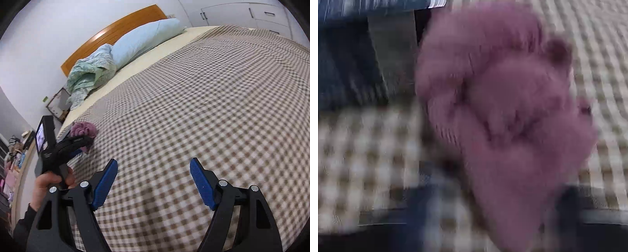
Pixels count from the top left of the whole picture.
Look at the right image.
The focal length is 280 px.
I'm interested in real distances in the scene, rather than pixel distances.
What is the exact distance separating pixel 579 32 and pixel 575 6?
38 millimetres

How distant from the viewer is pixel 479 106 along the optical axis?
9.2cm

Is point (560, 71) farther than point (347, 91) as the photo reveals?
No

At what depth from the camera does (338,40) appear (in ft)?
0.322

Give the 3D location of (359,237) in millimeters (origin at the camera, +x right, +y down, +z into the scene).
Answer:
(-35, 35, 76)

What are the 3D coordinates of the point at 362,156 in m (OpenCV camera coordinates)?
(-0.055, 0.016, 0.132)

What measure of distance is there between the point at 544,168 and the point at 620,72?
12.9cm

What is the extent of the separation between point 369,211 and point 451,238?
0.129 ft

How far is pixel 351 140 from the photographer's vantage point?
0.445 feet

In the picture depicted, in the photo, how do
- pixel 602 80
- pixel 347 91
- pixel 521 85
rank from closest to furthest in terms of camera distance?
pixel 521 85 < pixel 347 91 < pixel 602 80

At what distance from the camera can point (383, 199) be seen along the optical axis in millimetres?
123

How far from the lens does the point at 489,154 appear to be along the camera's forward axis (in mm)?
92

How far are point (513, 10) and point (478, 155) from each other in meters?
0.053

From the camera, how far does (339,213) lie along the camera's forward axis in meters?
0.117

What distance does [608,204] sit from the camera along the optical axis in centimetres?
12.7

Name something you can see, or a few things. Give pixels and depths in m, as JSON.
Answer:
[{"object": "purple rag", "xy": [497, 108], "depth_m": 0.089}]

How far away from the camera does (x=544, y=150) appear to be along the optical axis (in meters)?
0.089

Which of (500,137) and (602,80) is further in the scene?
(602,80)
